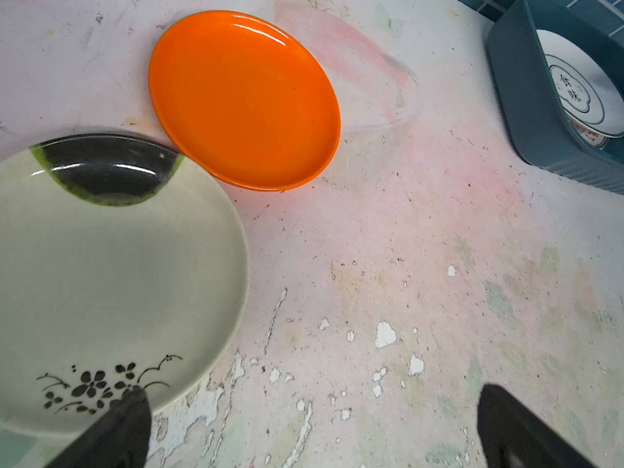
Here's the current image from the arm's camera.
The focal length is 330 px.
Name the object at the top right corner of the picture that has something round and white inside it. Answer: a dark blue-grey bin
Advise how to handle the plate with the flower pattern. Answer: grip the rim gently; it may break
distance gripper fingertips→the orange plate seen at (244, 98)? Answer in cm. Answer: 22.9 cm.
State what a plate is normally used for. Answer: serving food
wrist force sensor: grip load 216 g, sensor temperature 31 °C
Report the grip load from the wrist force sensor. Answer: 216 g
